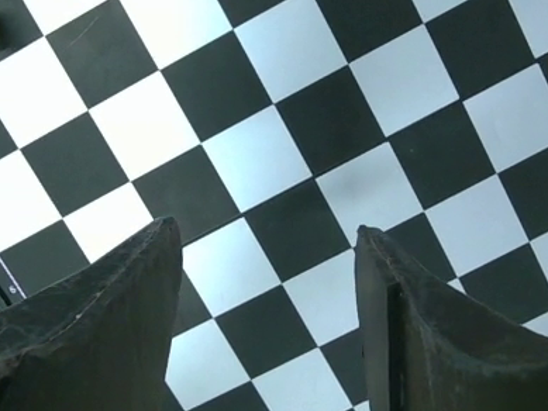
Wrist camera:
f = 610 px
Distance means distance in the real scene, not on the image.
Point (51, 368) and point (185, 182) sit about 0.197 m from each other.
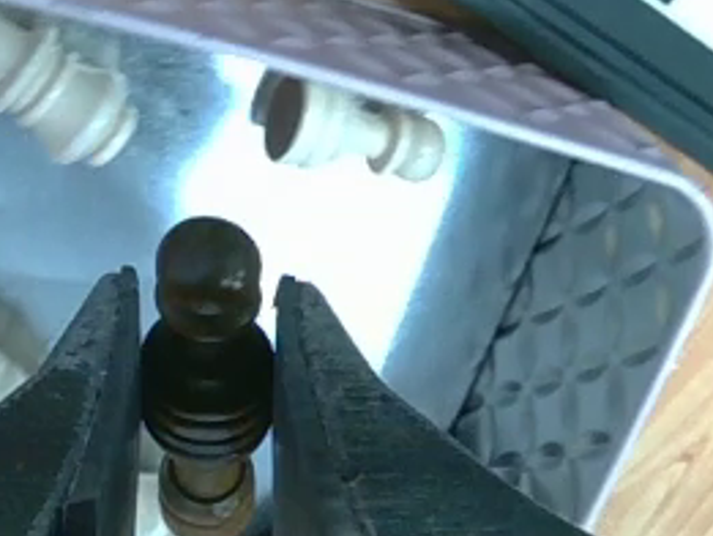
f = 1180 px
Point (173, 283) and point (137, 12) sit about 0.032 m from each other.
